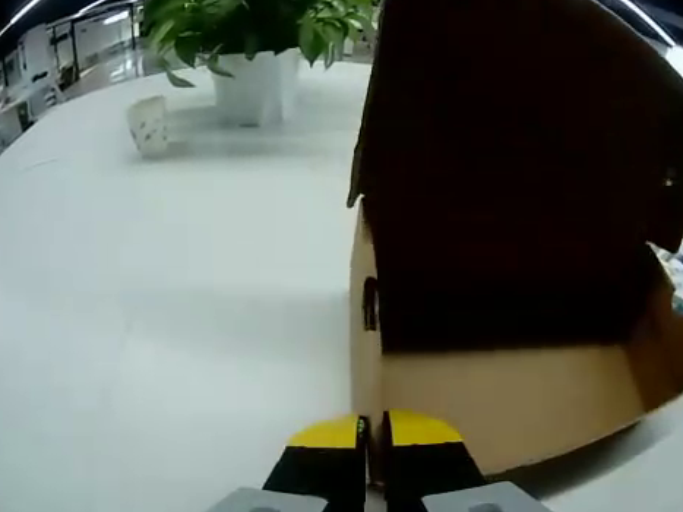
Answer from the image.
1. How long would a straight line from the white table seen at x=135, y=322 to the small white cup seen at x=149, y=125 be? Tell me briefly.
Roughly 308 millimeters in a straight line.
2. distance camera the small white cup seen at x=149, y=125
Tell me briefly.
362 millimeters.
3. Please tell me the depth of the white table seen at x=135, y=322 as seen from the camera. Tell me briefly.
About 212 millimeters.
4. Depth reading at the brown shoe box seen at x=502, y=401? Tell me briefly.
Looks like 173 millimeters.
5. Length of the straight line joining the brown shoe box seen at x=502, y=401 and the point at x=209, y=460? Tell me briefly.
~198 millimeters
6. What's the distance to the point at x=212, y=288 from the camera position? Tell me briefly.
Maybe 241 millimeters.
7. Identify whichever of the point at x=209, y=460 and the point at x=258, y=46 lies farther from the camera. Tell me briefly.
That's the point at x=258, y=46.
